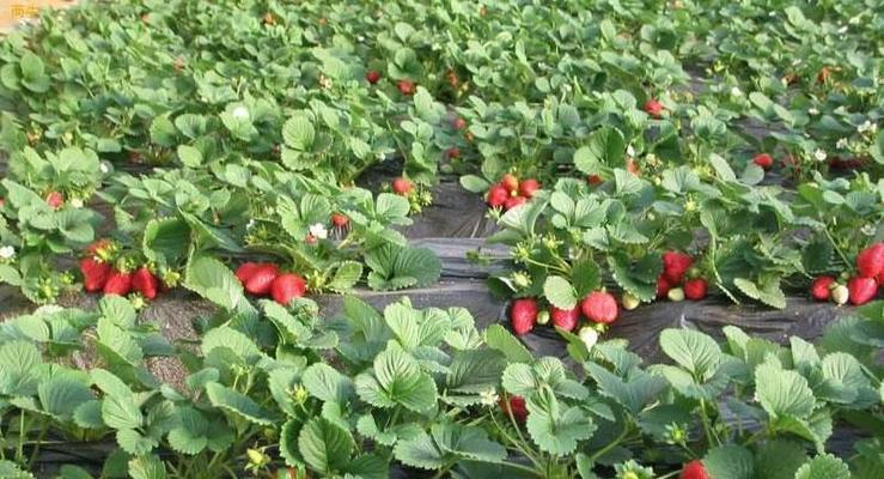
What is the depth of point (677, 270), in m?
3.340
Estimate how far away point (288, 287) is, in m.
3.318
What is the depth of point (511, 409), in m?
2.367
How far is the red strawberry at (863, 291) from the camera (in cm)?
315.4
